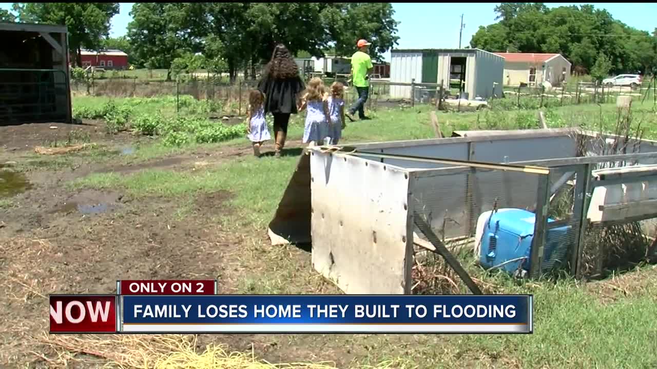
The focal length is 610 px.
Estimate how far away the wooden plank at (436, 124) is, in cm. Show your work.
Edges: (431, 111), (440, 138)
Actual size ≈ 39.1 cm
Size in pixels = √((440 − 431)² + (138 − 111)²) = 28 px
Distance = focal length × actual size ÷ size in pixels = 610 × 39.1 ÷ 28 = 851.8 cm
